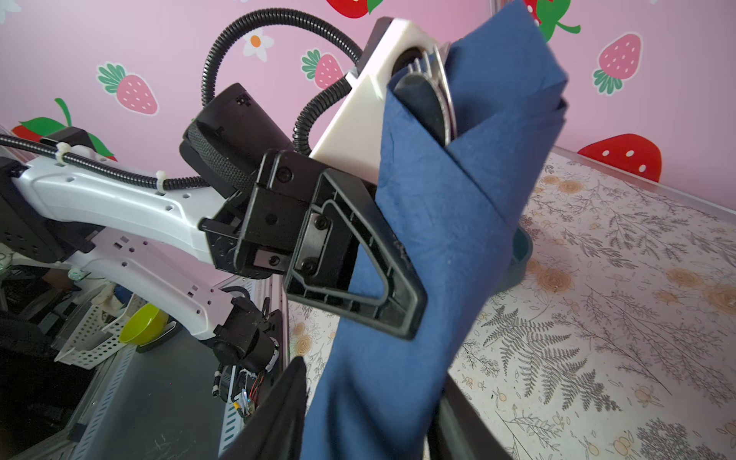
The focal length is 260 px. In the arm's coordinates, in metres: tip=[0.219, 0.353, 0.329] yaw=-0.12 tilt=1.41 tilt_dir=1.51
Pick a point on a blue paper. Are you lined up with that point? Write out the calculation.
Blue paper: at (453, 194)
Going straight down, the gripper lands at: (360, 371)
Error right in the picture ≈ 0.045 m
Error up in the picture ≈ 0.016 m
Picture right, in the arm's axes = (cos(yaw), sin(yaw)) = (cos(-0.12), sin(-0.12)) = (0.993, -0.120)
Picture up, in the arm's axes = (-sin(yaw), cos(yaw)) = (0.120, 0.993)
Move = error right · picture right + error up · picture up = 0.045 · (0.993, -0.120) + 0.016 · (0.120, 0.993) = (0.047, 0.010) m
Target = tip + move = (0.219, 0.353) + (0.047, 0.010) = (0.266, 0.363) m
Length of the move = √(0.047² + 0.010²) = 0.048 m
Lined up (within 0.02 m)? 0.048 ≥ 0.02, so no
